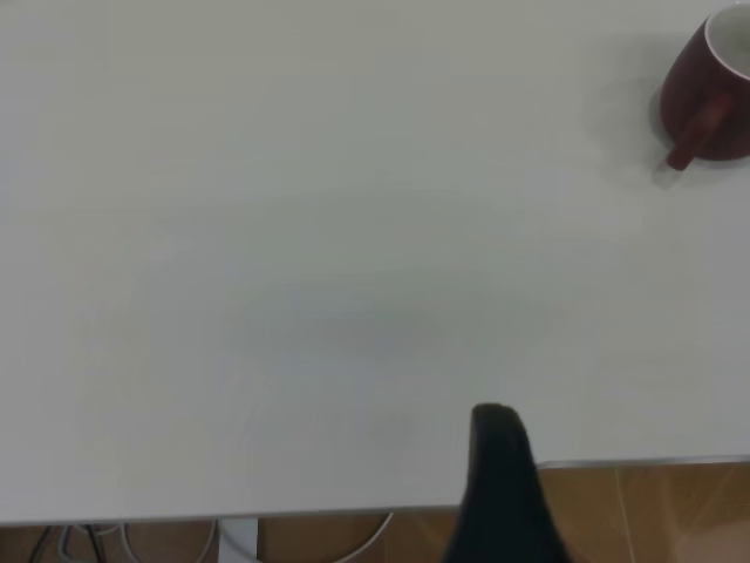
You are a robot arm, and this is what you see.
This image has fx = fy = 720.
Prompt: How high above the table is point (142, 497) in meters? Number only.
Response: 0.00

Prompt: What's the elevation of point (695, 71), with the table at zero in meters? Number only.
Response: 0.07

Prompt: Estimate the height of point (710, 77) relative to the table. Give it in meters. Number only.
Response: 0.07

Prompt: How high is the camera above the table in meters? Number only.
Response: 0.46

